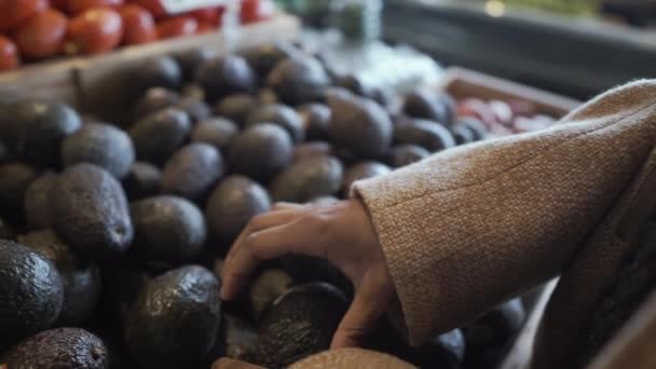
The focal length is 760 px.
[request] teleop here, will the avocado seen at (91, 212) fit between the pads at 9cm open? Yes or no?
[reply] Yes
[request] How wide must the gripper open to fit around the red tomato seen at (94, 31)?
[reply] 5.9cm
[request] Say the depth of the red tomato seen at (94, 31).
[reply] 99.1cm
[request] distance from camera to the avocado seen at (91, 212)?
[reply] 63.1cm
